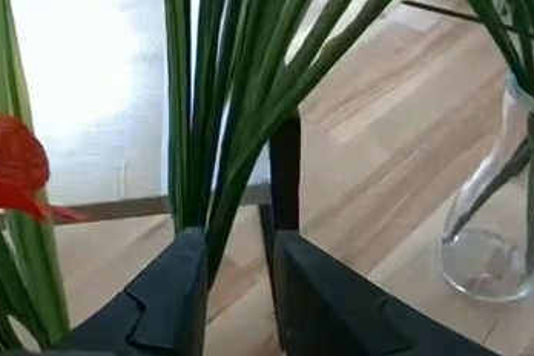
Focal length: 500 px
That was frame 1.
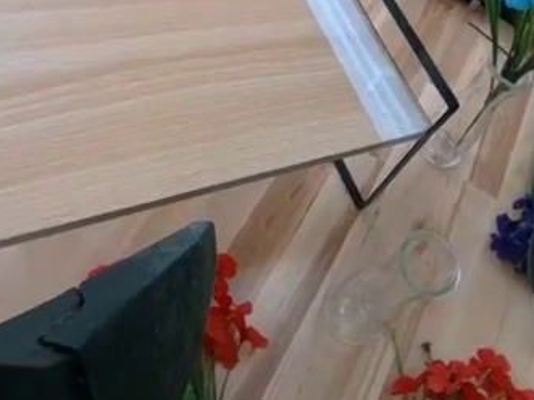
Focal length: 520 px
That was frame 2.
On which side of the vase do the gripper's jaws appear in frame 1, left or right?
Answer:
Left.
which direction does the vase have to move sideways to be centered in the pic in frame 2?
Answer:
Left.
